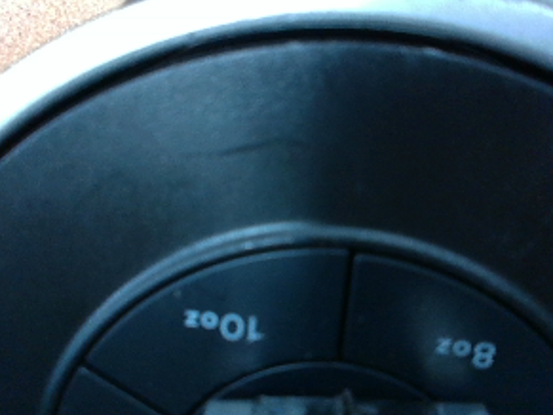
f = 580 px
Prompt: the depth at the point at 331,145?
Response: The camera is 5.9 centimetres from the point at 331,145.

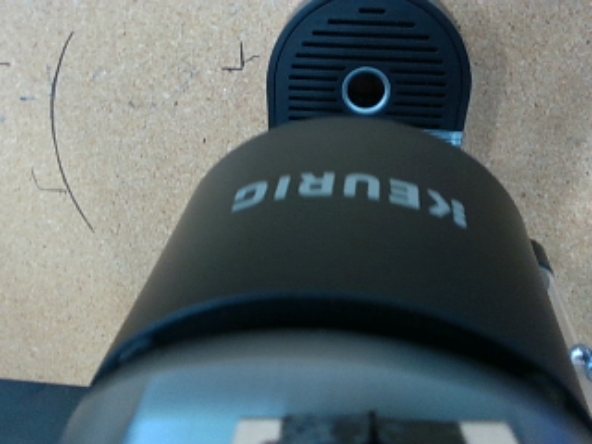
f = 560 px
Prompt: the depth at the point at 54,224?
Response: The camera is 45.9 centimetres from the point at 54,224.

